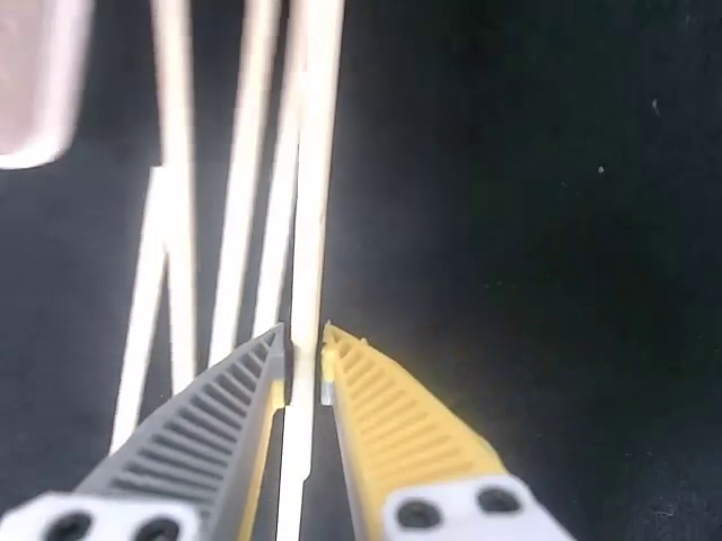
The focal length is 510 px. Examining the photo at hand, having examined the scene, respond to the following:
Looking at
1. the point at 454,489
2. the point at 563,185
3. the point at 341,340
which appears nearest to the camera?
the point at 454,489

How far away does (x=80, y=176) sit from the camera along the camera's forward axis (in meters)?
0.183

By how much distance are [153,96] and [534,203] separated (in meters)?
0.132

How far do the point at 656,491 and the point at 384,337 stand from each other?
0.113 meters

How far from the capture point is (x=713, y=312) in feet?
0.556

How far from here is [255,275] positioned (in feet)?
0.603

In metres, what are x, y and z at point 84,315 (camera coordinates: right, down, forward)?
(-0.100, 0.019, 0.195)

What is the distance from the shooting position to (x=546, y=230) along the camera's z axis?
17.0cm

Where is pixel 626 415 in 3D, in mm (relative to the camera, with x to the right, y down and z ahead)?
(97, 53, 180)

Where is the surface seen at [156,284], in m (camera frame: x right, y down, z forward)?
(-0.070, 0.008, 0.189)

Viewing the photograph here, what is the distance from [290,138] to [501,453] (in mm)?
137

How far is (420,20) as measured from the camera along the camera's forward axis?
161 mm

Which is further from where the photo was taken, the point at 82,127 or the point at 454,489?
the point at 82,127

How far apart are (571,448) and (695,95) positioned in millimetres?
124

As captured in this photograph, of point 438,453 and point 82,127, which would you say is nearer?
point 438,453

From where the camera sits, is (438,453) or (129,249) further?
(129,249)

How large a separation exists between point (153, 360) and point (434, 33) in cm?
15.2

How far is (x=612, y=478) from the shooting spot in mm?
186

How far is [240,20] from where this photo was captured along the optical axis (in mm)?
167

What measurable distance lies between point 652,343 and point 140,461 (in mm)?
164

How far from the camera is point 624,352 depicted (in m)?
0.176

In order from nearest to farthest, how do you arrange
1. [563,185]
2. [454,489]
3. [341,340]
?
[454,489] < [341,340] < [563,185]

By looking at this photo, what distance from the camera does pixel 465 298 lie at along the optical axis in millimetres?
178
